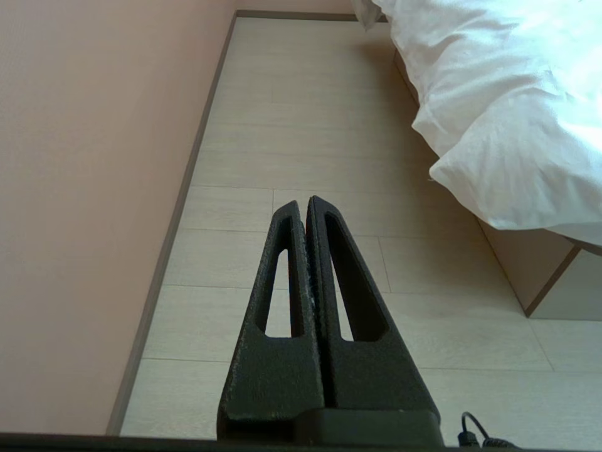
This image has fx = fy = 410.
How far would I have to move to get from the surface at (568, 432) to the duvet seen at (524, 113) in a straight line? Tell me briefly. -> 59.6 cm
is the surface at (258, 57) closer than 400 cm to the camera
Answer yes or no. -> Yes
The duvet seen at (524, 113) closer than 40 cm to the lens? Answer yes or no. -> No
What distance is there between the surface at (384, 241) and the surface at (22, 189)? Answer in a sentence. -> I'd say 88.9 cm.
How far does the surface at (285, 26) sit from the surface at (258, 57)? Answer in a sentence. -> My estimate is 49.0 cm.
